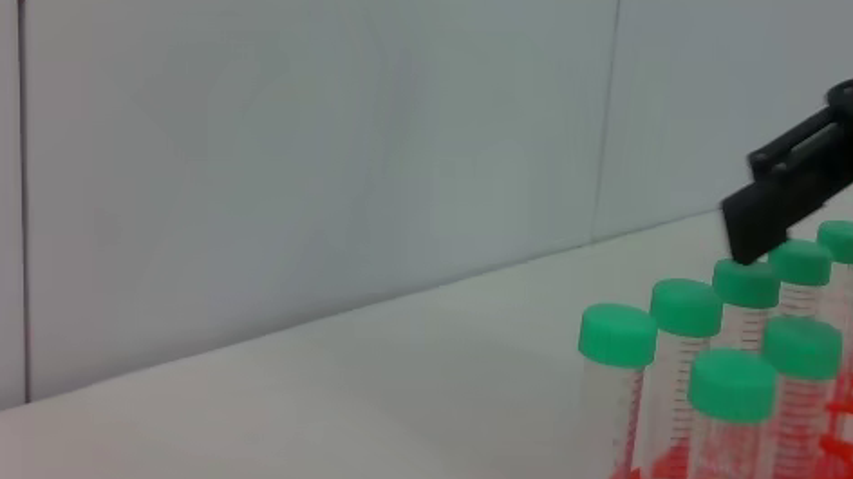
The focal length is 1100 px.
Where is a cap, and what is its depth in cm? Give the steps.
Location: (734, 382)
Edge pixels: (690, 380), (774, 392)
Apparent size = sqrt((774 - 690)^2 + (392 - 380)^2) = 85 px
Physical size ≈ 2.1 cm
Depth = focal length * physical size / apparent size = 1100 * 2.1 / 85 = 27.2 cm
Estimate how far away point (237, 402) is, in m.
0.50
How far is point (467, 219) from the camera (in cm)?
66.2
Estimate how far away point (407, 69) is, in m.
0.60
